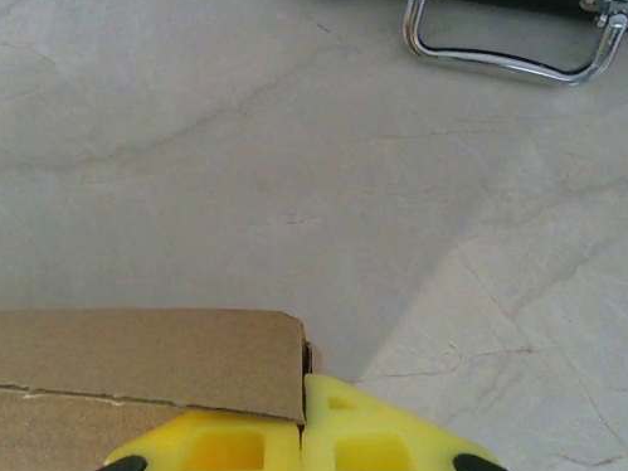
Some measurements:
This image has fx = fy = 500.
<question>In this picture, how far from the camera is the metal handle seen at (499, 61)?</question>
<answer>10.1 inches</answer>
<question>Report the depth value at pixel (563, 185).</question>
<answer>9.9 inches</answer>
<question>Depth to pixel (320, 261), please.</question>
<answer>9.8 inches</answer>
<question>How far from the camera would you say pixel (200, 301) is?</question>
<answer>9.8 inches</answer>
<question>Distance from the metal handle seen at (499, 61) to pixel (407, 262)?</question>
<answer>4.5 inches</answer>
